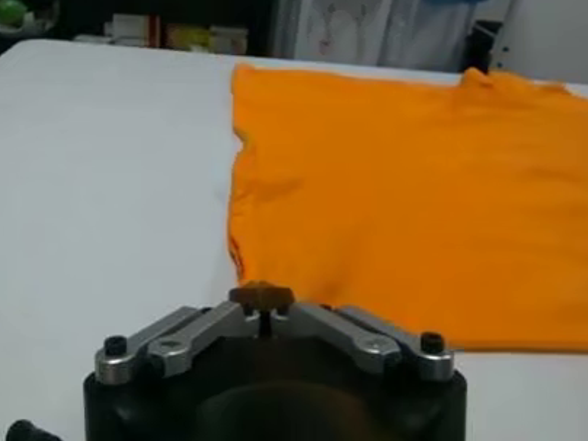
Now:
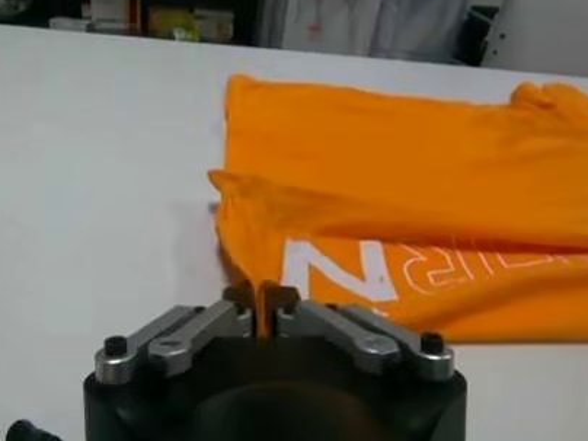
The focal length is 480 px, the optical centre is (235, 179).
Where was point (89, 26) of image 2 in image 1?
[111, 43]
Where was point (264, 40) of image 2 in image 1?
[276, 54]
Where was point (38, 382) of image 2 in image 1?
[120, 289]
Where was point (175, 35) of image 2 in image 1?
[192, 49]
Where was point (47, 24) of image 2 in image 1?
[72, 41]
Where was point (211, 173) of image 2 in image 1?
[238, 154]
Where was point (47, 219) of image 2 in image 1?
[111, 187]
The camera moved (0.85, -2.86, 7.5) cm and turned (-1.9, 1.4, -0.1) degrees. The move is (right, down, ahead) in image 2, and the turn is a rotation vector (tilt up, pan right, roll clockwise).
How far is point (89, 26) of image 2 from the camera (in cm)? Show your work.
Match in image 1: (111, 43)
Lens distortion: small
Corrected for the turn = (111, 43) rotated by (1.9, -1.4, 0.1) degrees = (97, 24)
Shift in x = 97 - 89 = 8 px, too small to triangulate
Depth by eye: about 168.4 cm
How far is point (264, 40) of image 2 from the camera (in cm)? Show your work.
Match in image 1: (276, 54)
Lens distortion: small
Corrected for the turn = (276, 54) rotated by (1.9, -1.4, 0.1) degrees = (265, 37)
Shift in y = 37 - 40 = -3 px, too small to triangulate
Depth by eye: about 170.9 cm
